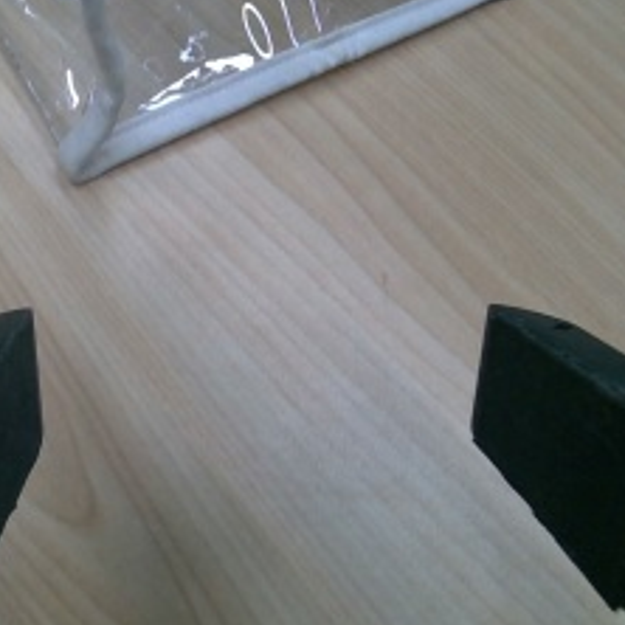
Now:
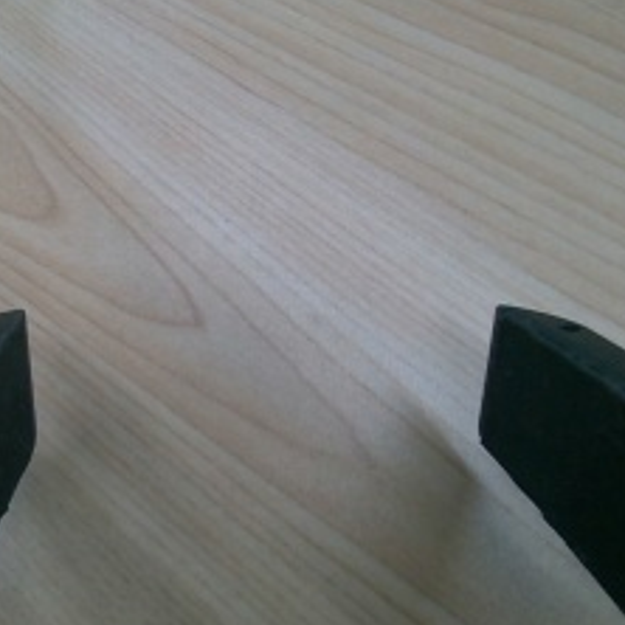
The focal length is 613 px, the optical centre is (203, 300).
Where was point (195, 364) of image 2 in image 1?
out of view
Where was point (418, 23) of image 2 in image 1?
[450, 346]
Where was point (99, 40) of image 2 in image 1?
[158, 310]
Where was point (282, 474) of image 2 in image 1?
out of view
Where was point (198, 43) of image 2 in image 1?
[250, 332]
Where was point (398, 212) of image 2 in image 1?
[401, 565]
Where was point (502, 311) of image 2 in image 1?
on the gripper
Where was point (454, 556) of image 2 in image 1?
out of view
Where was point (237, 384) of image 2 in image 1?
out of view
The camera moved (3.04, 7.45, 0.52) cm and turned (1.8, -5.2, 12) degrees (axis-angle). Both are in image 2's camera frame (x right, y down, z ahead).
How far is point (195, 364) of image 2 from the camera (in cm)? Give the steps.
Match in image 1: out of view, so can't triangulate
Estimated depth ≈ 11.7 cm
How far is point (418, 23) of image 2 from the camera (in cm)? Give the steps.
Match in image 1: (450, 346)
Lens distortion: small
Corrected for the turn = (450, 346) rotated by (-1.8, 5.2, -12) degrees = (524, 307)
Parallax in y = 307 - 23 = 284 px
Pixels from centre = 307 - 300 = 7 px
Depth = (focal length × move down - pixels from centre × move ahead) / parallax = (613 × 7.45 - 7 × 0.52) / 284 = (4566.85 - 3.64) / 284 = 4563.21 / 284 = 16.1 cm
